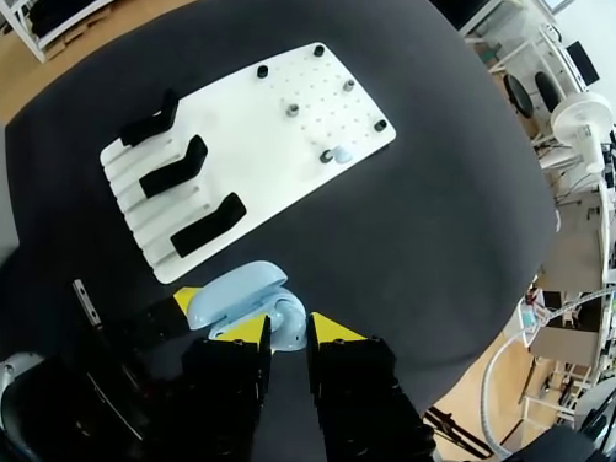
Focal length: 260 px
Prompt: Where in the image do you see the case lid, and how far from the camera (in centimeters)? If something is missing from the image, reply "can't see it".
Response: [240, 290], 11 cm

Prompt: Checking: how far is the white board at [245, 145] from my camera right now? If something is missing from the image, reply "can't see it".
Response: 24 cm.

